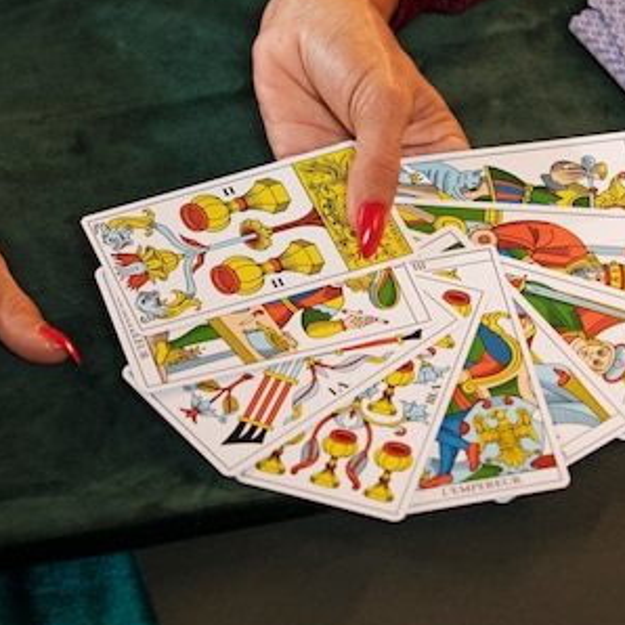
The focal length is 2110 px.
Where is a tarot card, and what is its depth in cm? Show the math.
Pixel: (284, 391)
Edge pixels: (179, 433), (468, 307)
Size in pixels = sqrt((468 - 179)**2 + (433 - 307)**2) = 315 px
Physical size ~ 10.8 cm
Depth = focal length * physical size / size in pixels = 2110 * 10.8 / 315 = 72.3 cm
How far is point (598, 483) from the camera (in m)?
0.715
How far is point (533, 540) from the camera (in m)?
0.700
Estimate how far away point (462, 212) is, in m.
0.778
